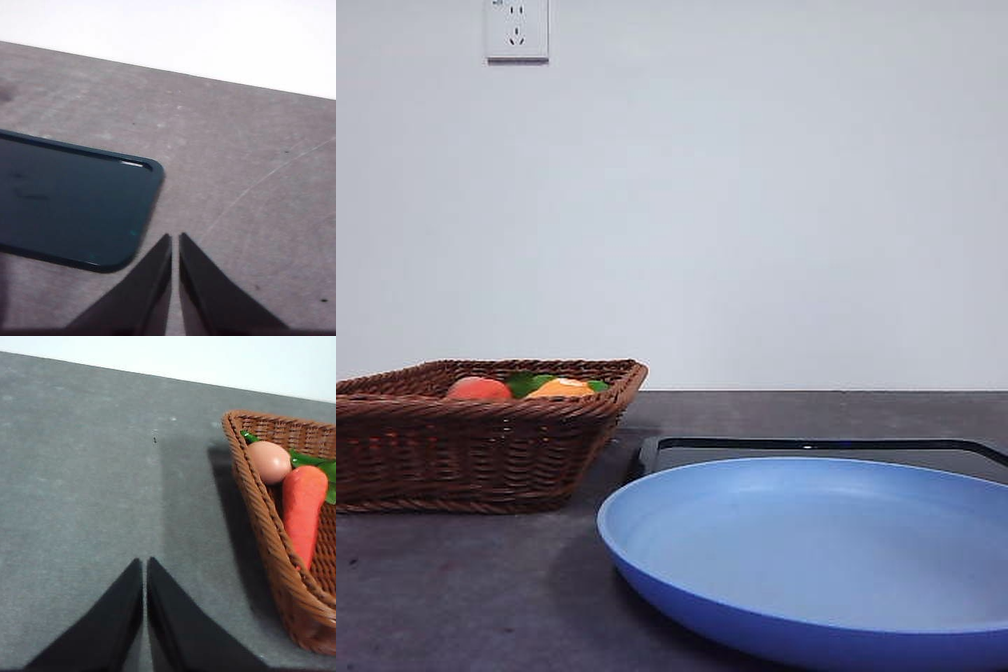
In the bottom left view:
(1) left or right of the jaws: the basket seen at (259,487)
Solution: right
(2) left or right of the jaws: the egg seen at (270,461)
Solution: right
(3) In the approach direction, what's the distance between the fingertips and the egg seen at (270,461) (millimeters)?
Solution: approx. 253 mm
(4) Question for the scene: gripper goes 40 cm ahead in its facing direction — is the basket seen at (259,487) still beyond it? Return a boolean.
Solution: false
